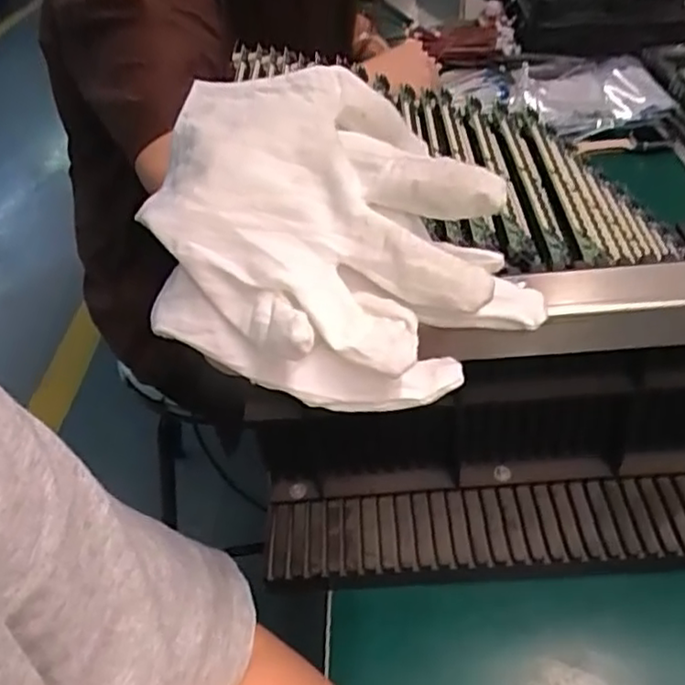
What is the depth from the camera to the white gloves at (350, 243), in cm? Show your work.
Edges: (150, 313), (546, 313)
Real size across the view ≈ 16.6 cm
Size in the image = 546 − 150 = 396 px
Focal length ≈ 660 px
Depth = focal length × real size ÷ size in the image = 660 × 16.6 ÷ 396 = 27.7 cm
